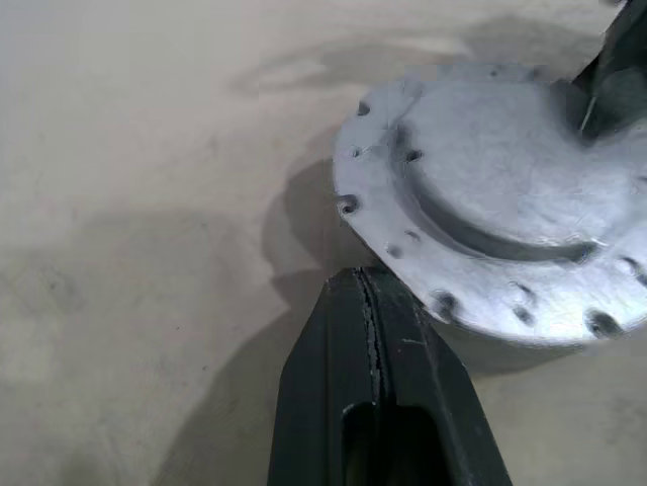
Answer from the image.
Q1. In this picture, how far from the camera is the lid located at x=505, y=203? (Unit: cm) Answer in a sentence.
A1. The lid located at x=505, y=203 lies at roughly 9.2 centimetres from the camera.

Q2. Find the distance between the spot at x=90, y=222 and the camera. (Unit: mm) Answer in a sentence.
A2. In this image, the depth of the spot at x=90, y=222 is roughly 127 millimetres.

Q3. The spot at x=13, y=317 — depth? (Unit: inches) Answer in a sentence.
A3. From the viewpoint of this photo, the spot at x=13, y=317 is 4.2 inches away.

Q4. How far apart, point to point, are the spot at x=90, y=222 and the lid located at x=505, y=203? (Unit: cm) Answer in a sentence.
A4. A string stretched from the spot at x=90, y=222 to the lid located at x=505, y=203 would measure 12.2 centimetres.

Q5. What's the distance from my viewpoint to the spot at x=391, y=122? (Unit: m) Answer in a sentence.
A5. The distance from the camera to the spot at x=391, y=122 is 0.115 metres.

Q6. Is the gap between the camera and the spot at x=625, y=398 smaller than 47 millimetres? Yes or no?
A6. no

